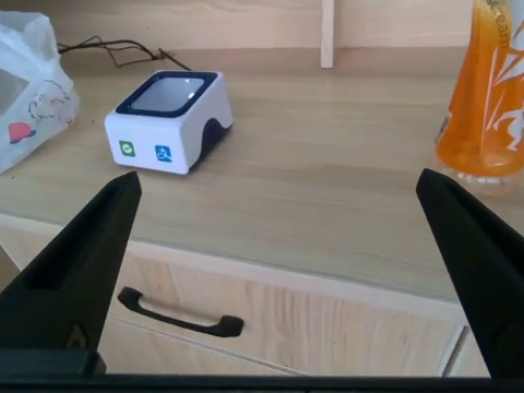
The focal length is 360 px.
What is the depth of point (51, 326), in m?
0.067
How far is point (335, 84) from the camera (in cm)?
49.9
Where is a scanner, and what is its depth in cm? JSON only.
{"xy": [170, 120], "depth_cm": 33.5}
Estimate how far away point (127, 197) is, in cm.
10.7
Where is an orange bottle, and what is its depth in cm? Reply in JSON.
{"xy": [512, 93], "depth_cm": 23.9}
